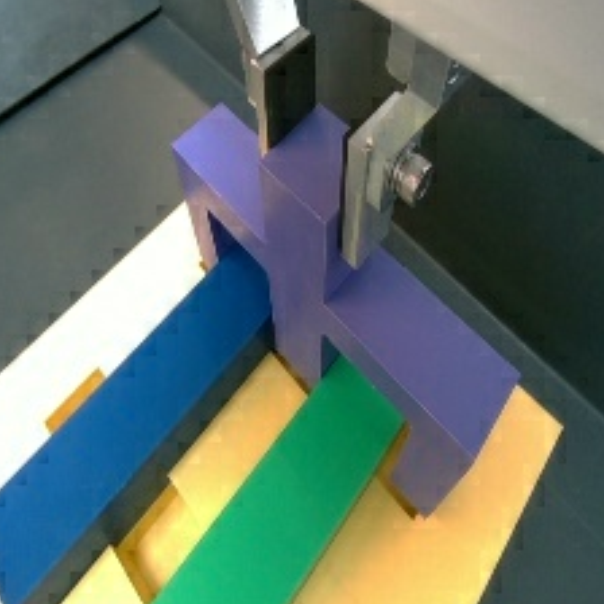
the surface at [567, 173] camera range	222 millimeters.
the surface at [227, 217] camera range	192 millimeters.
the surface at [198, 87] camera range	392 millimeters.
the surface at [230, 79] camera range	397 millimeters.
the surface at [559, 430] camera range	213 millimeters.
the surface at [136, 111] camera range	380 millimeters.
